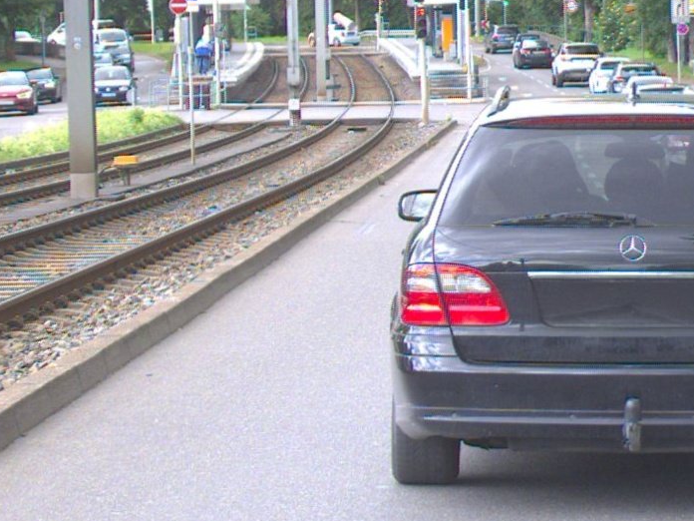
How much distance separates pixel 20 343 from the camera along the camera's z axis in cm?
1951

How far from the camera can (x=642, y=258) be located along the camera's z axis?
11562 millimetres

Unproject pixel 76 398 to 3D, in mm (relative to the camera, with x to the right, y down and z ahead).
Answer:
(-1213, 611, 15463)

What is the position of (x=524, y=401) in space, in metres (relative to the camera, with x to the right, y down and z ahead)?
(0.60, 0.47, 11.49)

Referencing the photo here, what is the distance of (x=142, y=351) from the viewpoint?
1786 centimetres

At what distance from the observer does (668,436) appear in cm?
1133

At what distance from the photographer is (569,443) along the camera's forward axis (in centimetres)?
1151

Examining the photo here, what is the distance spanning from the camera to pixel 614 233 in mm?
11477

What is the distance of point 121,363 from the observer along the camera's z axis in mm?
17212

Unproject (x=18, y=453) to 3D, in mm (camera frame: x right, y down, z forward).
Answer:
(-1313, 768, 13843)

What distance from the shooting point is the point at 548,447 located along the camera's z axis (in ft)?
37.7

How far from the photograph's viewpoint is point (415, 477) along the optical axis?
12412 millimetres
